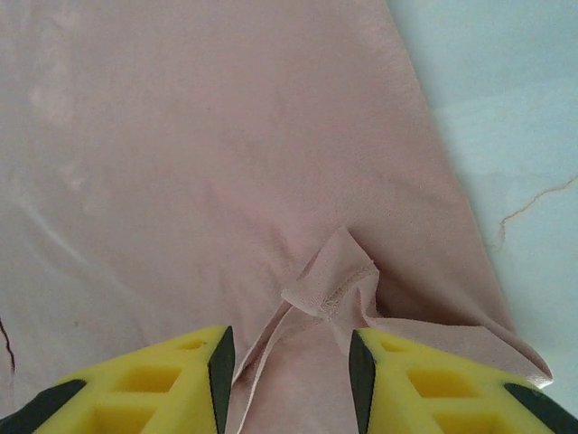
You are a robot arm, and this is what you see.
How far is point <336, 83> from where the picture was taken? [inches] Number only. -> 7.6
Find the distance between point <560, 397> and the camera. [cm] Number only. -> 15.5
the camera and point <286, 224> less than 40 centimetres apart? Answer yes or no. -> Yes.
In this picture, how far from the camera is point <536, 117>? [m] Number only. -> 0.154
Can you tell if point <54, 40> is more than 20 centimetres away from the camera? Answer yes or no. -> Yes.
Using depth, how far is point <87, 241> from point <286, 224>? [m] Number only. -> 0.186
